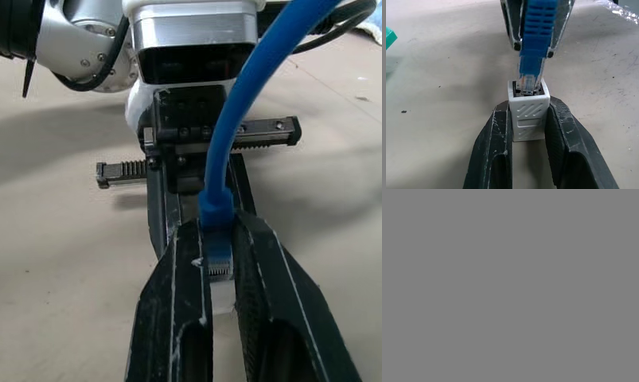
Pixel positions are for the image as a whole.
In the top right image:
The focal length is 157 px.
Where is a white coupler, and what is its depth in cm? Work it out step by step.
Position in the image: (528, 117)
Edges: (511, 111), (547, 108)
Span in the image = sqrt((547 - 511)^2 + (111 - 108)^2) = 36 px
True span ≈ 1.9 cm
Distance = focal length * true span / span in the image = 157 * 1.9 / 36 = 8.3 cm
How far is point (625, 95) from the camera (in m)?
0.11
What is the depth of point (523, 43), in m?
0.06
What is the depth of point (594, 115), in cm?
9.9
